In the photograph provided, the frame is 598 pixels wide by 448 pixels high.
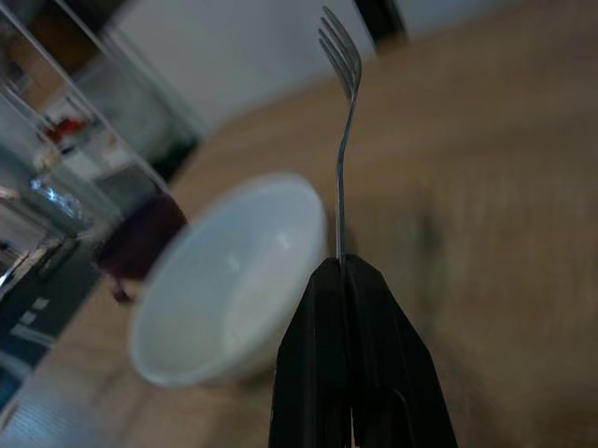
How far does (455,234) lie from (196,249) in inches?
7.51

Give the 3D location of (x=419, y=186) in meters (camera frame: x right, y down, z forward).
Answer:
(0.089, -0.024, 0.281)

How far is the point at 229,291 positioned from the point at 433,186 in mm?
173

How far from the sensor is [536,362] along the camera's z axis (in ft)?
0.524

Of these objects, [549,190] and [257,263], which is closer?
[549,190]

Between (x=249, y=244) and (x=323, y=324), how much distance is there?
23.7 cm

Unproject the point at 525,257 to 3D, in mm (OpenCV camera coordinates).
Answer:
(118, 20, 197)

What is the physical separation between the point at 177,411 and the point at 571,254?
265mm

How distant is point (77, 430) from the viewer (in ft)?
1.060

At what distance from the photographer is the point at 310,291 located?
0.266 feet

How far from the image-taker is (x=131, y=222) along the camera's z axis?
39.0 centimetres

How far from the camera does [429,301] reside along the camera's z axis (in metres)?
0.208

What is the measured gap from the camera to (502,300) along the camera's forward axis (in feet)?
0.614

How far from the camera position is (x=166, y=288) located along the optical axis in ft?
0.963

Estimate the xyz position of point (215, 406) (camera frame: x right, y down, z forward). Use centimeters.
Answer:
(-5.6, 12.6, 25.3)

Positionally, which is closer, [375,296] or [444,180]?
[375,296]

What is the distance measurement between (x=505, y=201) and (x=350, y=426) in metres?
0.206

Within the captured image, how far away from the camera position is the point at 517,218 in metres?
0.216

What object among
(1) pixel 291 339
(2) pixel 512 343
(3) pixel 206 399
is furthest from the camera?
(3) pixel 206 399

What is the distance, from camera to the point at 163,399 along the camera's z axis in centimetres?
28.7

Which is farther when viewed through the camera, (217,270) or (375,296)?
(217,270)

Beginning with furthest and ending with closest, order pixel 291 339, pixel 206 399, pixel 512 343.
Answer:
pixel 206 399 > pixel 512 343 > pixel 291 339

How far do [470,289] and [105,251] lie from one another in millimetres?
338
